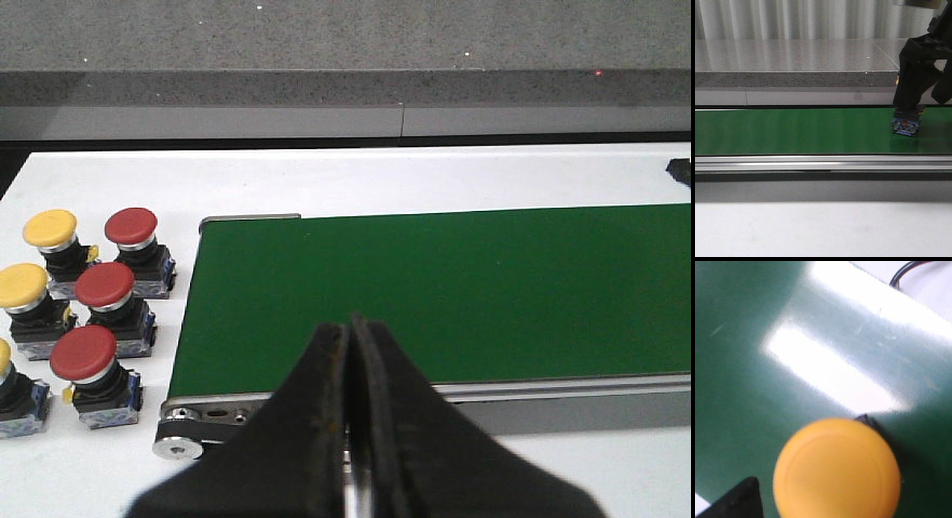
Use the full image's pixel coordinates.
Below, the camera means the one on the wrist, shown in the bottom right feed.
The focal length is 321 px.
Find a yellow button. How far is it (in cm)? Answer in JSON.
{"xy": [837, 483], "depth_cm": 9.9}
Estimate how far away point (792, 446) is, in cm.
10.5
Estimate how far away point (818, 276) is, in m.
0.175
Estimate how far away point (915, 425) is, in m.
0.166
